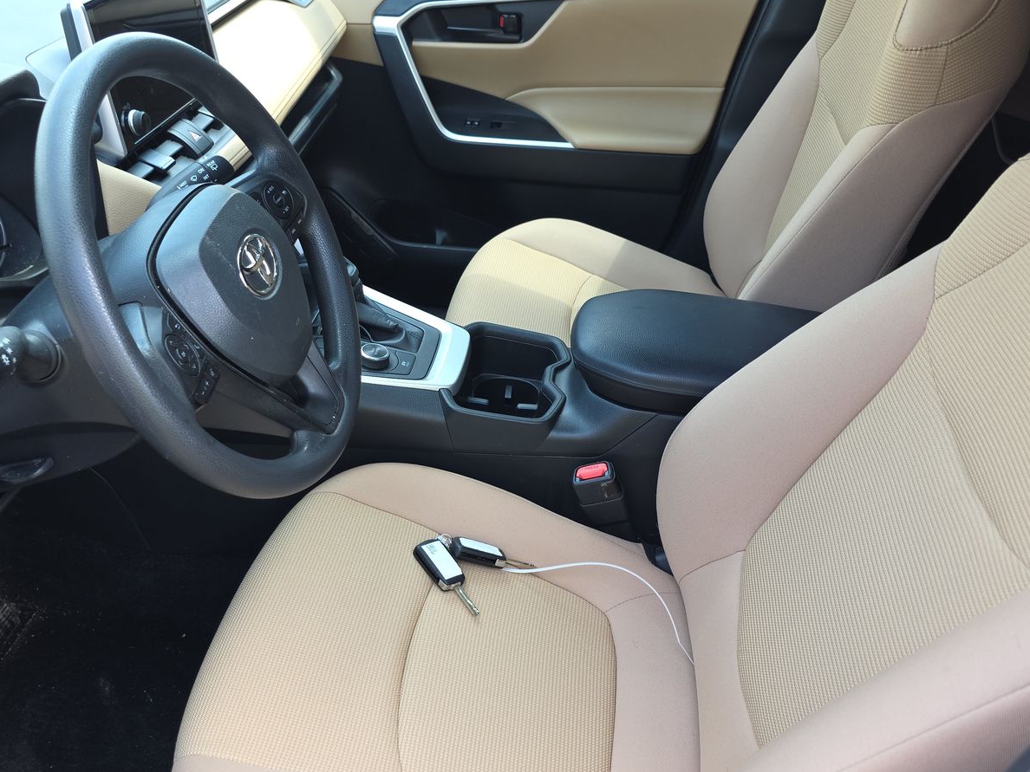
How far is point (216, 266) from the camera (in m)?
0.695
